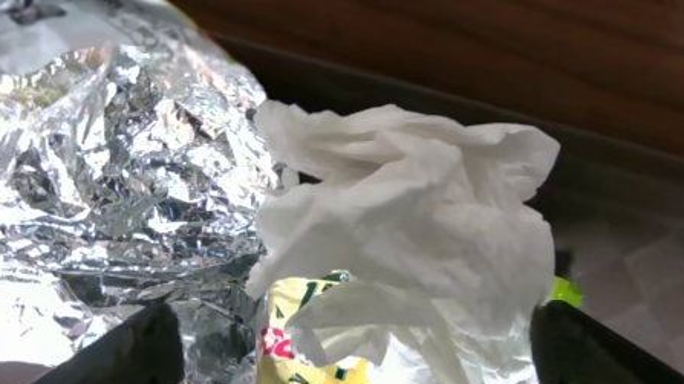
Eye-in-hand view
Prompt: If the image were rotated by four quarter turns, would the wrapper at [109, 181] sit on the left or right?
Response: left

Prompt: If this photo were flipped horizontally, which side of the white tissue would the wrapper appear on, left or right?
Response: right

